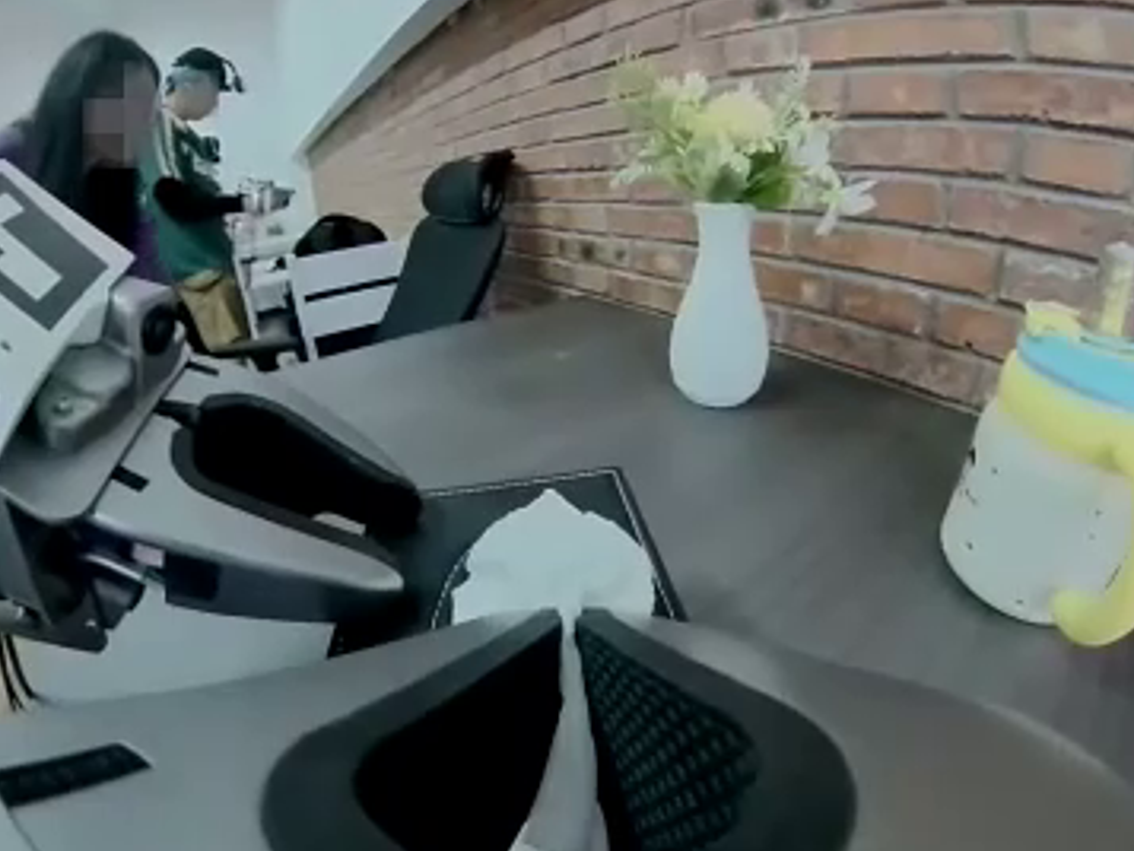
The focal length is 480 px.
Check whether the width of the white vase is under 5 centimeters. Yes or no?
no
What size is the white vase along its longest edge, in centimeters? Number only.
19.8
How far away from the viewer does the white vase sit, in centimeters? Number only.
46.2
